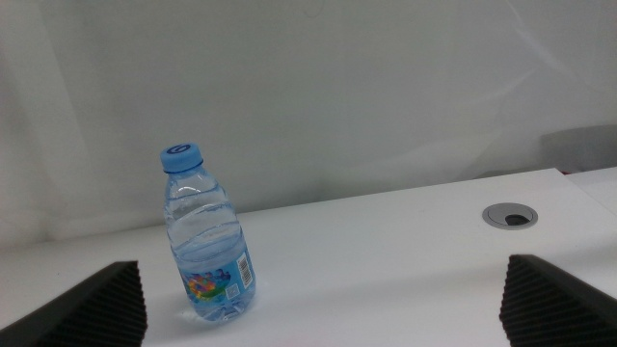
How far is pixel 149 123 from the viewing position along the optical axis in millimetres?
551

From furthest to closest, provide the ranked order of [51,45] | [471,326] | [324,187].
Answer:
[324,187] → [51,45] → [471,326]

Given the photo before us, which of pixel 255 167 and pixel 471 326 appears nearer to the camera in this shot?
pixel 471 326

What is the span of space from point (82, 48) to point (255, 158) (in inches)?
9.51

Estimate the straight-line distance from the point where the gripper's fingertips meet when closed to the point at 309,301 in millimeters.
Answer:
308

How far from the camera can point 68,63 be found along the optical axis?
510 millimetres

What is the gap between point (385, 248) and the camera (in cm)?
47.2

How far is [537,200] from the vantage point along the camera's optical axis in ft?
1.679

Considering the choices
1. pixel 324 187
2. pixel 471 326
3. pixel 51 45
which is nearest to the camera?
pixel 471 326

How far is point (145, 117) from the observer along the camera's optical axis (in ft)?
1.795

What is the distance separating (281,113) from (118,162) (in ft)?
0.729

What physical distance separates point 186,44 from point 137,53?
0.191 ft

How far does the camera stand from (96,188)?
1.914 feet

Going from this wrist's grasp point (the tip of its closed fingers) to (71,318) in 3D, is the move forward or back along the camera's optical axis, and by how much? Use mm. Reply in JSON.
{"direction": "back", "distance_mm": 31}

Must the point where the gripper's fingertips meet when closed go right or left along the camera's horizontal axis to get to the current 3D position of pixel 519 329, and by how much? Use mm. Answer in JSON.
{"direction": "right", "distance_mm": 47}

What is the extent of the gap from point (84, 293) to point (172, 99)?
1.557ft

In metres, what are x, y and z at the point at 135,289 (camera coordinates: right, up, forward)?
(-0.044, -0.030, 0.115)

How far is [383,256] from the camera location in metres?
0.458

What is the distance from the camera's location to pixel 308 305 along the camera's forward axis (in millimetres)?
409

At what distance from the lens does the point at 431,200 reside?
0.551 meters

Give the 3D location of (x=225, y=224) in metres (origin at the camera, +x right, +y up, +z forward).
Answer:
(-0.067, -0.042, 0.377)

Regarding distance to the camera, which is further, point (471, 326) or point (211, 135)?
point (211, 135)

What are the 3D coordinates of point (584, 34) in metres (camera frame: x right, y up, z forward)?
(0.365, 0.183, 0.563)

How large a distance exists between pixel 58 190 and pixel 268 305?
34.9 centimetres

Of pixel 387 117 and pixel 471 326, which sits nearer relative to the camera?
pixel 471 326

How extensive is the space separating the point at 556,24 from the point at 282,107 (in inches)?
14.27

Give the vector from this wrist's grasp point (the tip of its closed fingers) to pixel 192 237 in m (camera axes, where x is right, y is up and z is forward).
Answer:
(-0.101, -0.020, 0.250)
